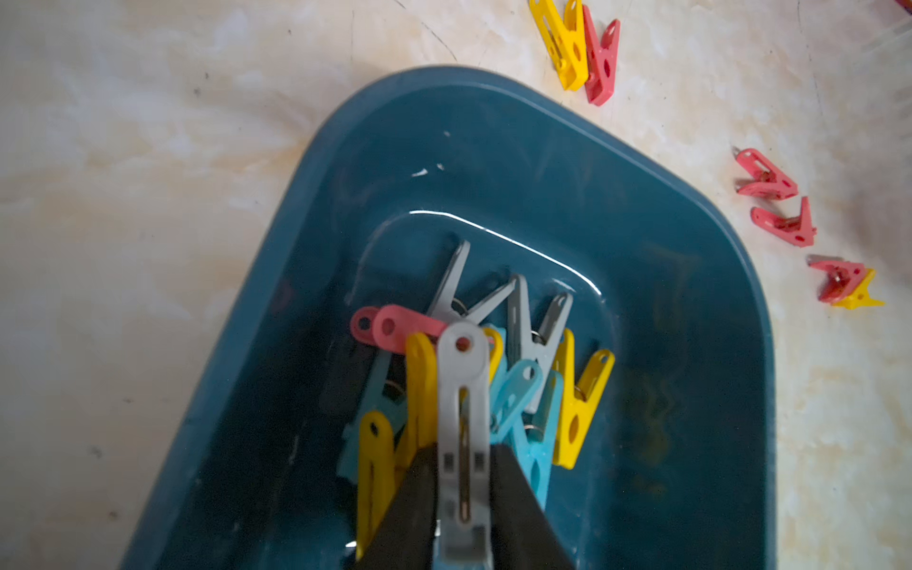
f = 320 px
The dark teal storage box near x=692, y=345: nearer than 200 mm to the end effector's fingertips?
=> yes
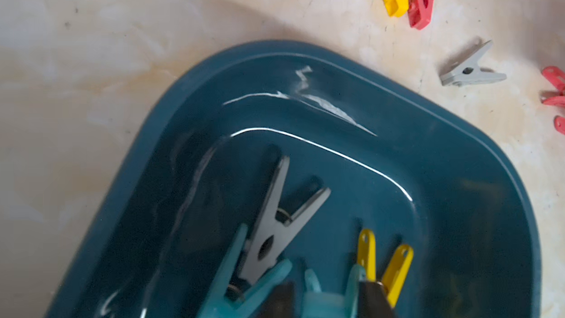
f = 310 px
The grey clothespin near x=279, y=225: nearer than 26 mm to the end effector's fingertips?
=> no
